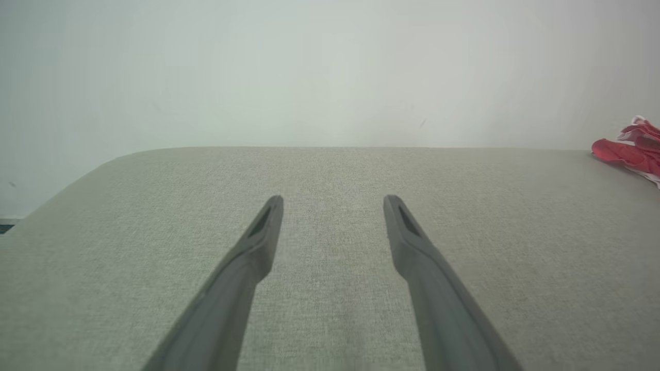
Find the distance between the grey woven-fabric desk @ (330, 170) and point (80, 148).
~65.0 cm.

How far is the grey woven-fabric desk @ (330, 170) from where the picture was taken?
~33.7 cm.

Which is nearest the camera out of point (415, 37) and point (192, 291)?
Point (192, 291).

